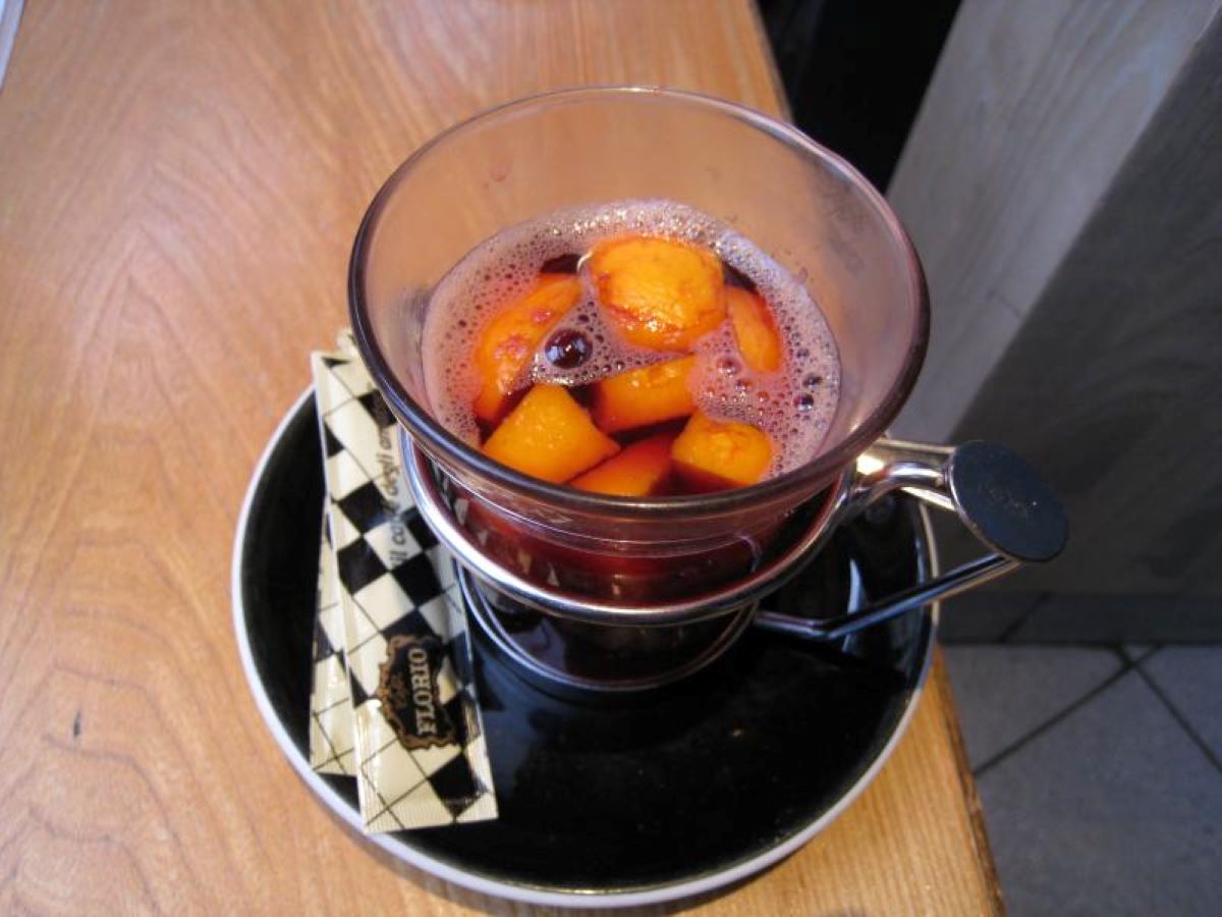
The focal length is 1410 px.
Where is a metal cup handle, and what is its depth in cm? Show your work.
Location: (959, 493)
Endpoints: (757, 619), (1038, 476)
Span in pixels = √((1038 - 757)² + (619 - 476)²) = 315 px
Actual span ≈ 4.9 cm
Depth = focal length × actual span / span in pixels = 1410 × 4.9 / 315 = 21.9 cm
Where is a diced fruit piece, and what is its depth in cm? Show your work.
Location: (518, 340)
Endpoints: (476, 415), (561, 274)
Span in pixels = √((561 - 476)² + (415 - 274)²) = 165 px
Actual span ≈ 2.7 cm
Depth = focal length × actual span / span in pixels = 1410 × 2.7 / 165 = 23.1 cm
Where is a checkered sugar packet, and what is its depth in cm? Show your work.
Location: (396, 624)
Endpoints: (341, 353), (436, 821)
Span in pixels = √((436 - 341)² + (821 - 353)²) = 478 px
Actual span ≈ 8.3 cm
Depth = focal length × actual span / span in pixels = 1410 × 8.3 / 478 = 24.5 cm
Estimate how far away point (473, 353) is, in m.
0.24
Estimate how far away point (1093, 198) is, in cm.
32.7
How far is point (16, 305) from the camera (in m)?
0.29
